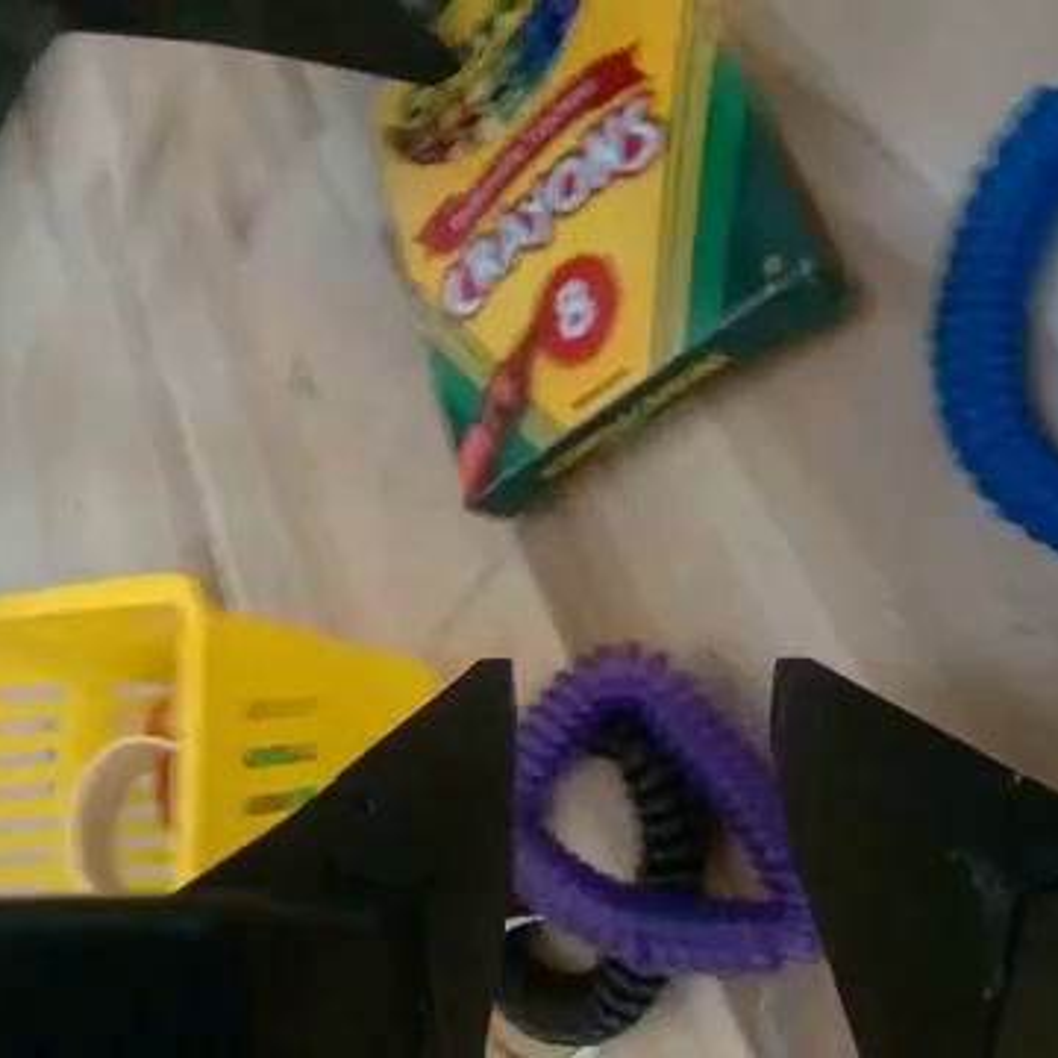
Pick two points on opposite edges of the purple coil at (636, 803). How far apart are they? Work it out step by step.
Actual size ≈ 4.5 cm
Endpoints: (594, 655), (684, 972)
Apparent size = √((684 - 594)² + (972 - 655)²) = 330 px
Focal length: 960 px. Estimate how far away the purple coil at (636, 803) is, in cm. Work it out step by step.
Distance = focal length × actual size / apparent size = 960 × 4.5 / 330 = 13.1 cm
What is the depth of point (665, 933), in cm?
12.8
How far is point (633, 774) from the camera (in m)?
0.141
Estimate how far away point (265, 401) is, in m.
0.234
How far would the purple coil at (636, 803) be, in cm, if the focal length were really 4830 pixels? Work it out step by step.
Distance = focal length × actual size / apparent size = 4830 × 4.5 / 330 = 65.9 cm
